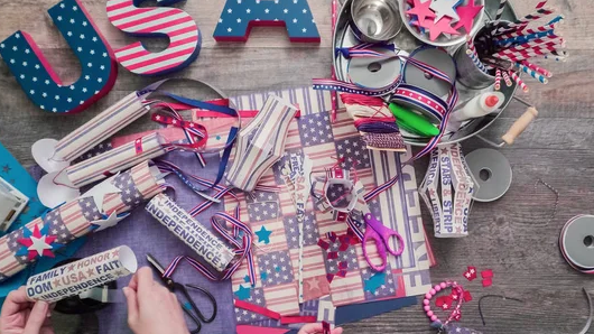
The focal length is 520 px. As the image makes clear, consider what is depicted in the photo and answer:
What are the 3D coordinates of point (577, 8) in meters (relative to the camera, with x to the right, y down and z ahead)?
(0.62, -0.35, 1.14)

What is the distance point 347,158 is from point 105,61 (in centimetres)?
57

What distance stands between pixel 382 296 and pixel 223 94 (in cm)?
56

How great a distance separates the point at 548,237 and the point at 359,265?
1.38ft

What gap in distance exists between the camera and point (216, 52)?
1173mm

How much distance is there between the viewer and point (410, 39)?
3.61 ft

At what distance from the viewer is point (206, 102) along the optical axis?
1.15 meters

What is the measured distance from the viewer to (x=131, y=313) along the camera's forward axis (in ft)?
3.36

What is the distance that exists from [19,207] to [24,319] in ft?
0.78

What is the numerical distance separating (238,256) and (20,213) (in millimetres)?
480

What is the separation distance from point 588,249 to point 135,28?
1.10m

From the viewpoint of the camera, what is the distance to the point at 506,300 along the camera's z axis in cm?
111

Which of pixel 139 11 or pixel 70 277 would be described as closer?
pixel 70 277

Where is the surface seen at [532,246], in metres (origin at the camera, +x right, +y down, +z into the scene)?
(0.52, 0.17, 1.12)

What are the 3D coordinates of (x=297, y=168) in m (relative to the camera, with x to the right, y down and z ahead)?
(0.00, 0.00, 1.12)

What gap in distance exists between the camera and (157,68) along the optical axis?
1147 mm

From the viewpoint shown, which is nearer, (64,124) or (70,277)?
(70,277)

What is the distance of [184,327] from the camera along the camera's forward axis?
106 cm

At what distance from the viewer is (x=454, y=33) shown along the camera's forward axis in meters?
1.05

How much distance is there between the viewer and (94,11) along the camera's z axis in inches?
47.0
